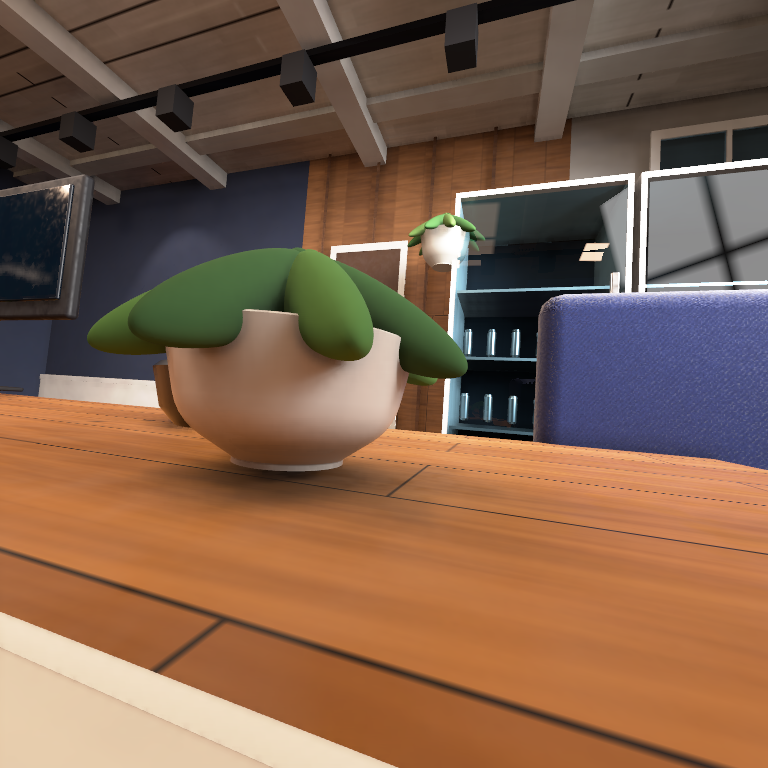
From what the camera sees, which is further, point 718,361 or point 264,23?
point 264,23

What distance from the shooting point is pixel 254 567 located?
4.62 inches

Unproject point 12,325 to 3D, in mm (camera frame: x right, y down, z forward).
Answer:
(-3836, -604, 3671)

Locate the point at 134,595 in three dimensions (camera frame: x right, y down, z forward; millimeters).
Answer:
(-68, 58, 97)

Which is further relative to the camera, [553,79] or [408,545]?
[553,79]

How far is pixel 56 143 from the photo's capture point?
3141 millimetres

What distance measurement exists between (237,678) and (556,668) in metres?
0.069

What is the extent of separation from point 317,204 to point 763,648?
3450 mm

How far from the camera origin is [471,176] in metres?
2.677

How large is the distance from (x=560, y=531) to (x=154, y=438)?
0.423 meters

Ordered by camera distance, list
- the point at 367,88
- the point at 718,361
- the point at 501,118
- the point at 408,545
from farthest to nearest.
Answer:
the point at 501,118, the point at 367,88, the point at 718,361, the point at 408,545

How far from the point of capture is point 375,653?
0.265 feet

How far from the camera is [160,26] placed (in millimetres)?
2066

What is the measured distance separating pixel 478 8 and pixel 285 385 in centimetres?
236.8

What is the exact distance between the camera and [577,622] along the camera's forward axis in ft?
0.324

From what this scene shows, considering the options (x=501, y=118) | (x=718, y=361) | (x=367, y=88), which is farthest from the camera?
(x=501, y=118)

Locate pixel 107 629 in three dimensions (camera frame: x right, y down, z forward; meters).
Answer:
(-0.064, 0.057, 0.082)

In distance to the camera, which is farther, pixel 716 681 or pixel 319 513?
pixel 319 513

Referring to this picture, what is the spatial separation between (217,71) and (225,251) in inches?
52.86

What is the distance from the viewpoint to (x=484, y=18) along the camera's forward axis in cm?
170.5

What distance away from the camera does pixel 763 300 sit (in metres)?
0.672

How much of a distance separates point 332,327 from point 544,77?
275.8 cm

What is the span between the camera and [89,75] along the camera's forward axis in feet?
7.433
